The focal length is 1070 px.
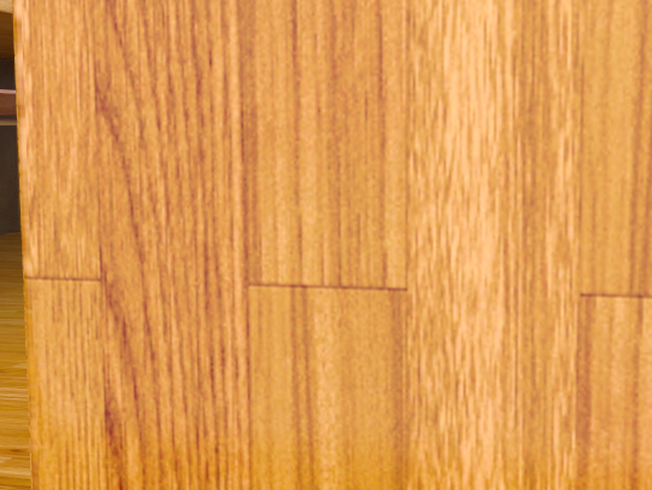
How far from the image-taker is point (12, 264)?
104 inches

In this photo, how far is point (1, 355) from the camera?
1589 mm

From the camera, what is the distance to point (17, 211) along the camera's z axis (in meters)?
3.49

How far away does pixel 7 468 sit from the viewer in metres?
1.06

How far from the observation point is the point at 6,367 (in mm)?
1508

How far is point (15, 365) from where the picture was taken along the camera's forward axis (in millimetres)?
1523
